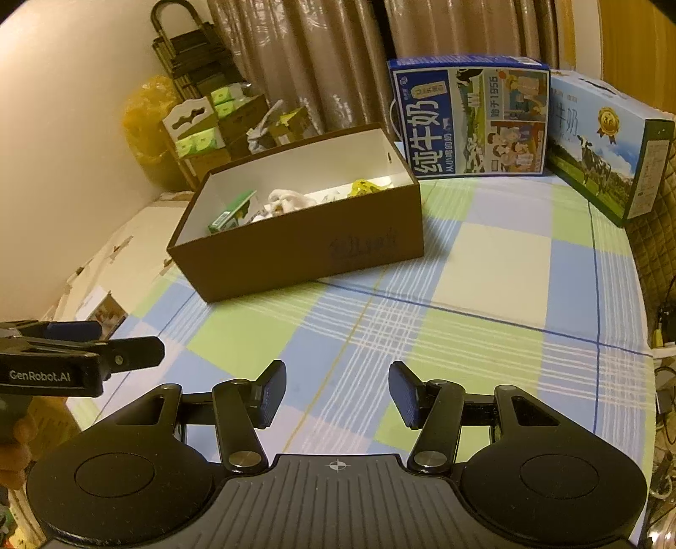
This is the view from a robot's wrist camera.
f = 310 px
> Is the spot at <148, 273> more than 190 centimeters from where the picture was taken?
no
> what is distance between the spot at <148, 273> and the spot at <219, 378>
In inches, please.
38.6
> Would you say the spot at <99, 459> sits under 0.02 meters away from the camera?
no
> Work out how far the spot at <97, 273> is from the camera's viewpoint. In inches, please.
49.4
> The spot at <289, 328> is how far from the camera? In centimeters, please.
40.6
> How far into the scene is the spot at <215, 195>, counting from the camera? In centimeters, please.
56.8
